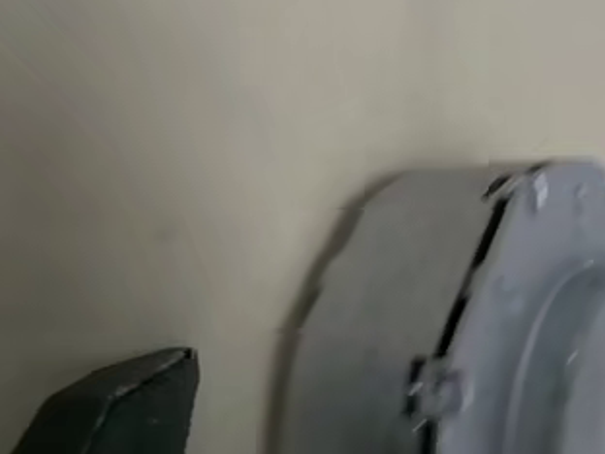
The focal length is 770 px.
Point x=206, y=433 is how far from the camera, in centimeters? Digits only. 10.1
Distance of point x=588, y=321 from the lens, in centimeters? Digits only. 11.0
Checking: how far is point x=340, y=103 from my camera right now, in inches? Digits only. 5.0
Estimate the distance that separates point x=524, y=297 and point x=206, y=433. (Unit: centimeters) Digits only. 4.7
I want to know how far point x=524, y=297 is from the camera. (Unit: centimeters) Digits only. 10.3
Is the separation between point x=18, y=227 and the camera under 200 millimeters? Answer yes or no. yes
